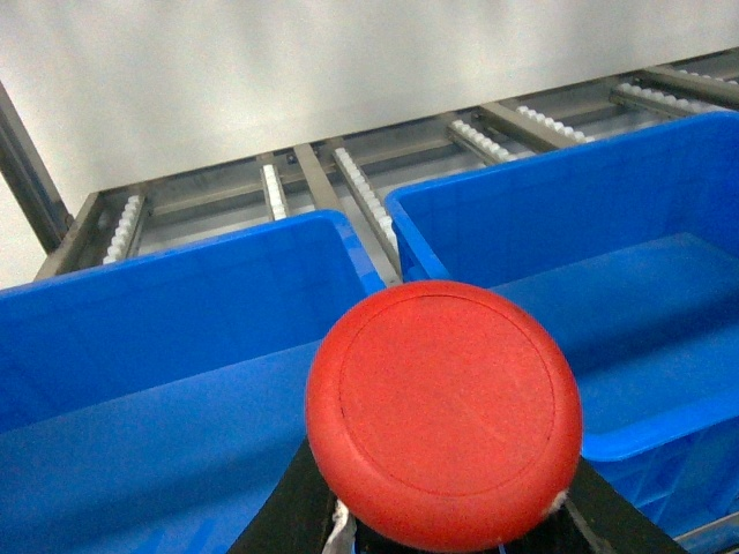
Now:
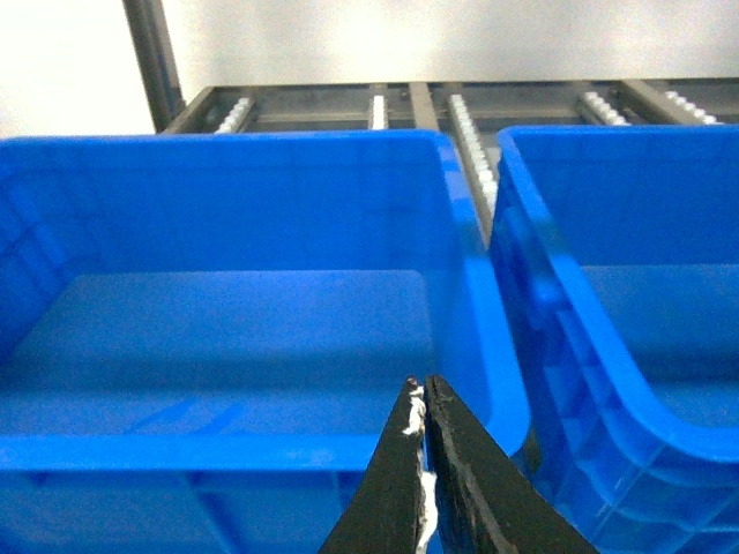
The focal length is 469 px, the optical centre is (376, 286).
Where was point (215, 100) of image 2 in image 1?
[103, 205]
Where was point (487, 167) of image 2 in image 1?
[385, 214]
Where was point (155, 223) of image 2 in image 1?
[75, 360]
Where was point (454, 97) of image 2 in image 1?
[338, 151]
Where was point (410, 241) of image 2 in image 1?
[333, 309]
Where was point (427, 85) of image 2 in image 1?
[311, 146]
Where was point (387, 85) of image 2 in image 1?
[273, 154]
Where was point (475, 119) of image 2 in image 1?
[362, 166]
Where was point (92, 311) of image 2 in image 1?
[26, 468]
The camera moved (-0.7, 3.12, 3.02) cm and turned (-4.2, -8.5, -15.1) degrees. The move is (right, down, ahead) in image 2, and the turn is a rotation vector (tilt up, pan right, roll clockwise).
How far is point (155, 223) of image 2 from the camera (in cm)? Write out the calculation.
Match in image 1: (75, 360)
Lens distortion: small
With the camera's turn undone = (75, 360) rotated by (4.2, 8.5, 15.1) degrees = (162, 256)
Disparity in y = 256 - 223 = 33 px
Pixels from centre = 256 - 286 = -30 px
Depth = (focal length * move down - pixels from centre * move ahead) / disparity = (469 * 3.12 - (-30) * 3.02) / 33 = (1463.28 - (-90.6)) / 33 = 1553.88 / 33 = 47.1 cm
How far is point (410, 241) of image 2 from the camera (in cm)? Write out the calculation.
Match in image 1: (333, 309)
Lens distortion: small
With the camera's turn undone = (333, 309) rotated by (4.2, 8.5, 15.1) degrees = (402, 272)
Disparity in y = 272 - 241 = 31 px
Pixels from centre = 272 - 286 = -14 px
Depth = (focal length * move down - pixels from centre * move ahead) / disparity = (469 * 3.12 - (-14) * 3.02) / 31 = (1463.28 - (-42.28)) / 31 = 1505.56 / 31 = 48.6 cm
